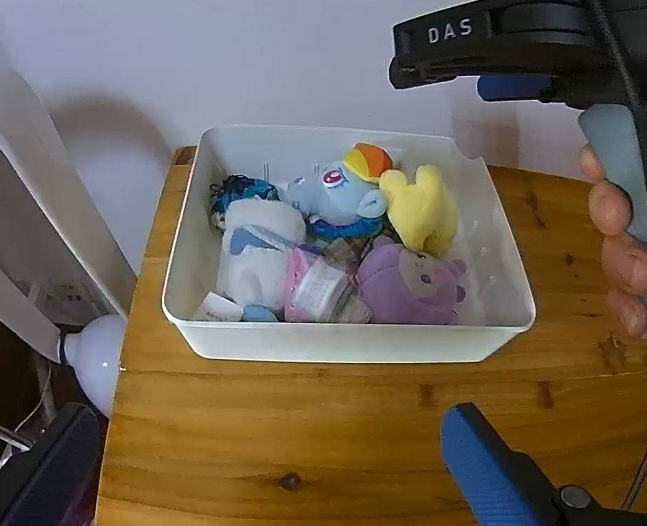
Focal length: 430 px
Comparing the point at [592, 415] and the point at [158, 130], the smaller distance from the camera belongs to the point at [592, 415].
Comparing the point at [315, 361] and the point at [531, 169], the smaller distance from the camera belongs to the point at [315, 361].
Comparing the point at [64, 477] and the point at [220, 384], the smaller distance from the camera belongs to the point at [64, 477].
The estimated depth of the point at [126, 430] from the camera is 32.8 cm.
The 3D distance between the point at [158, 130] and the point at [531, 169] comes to 55.0 cm.
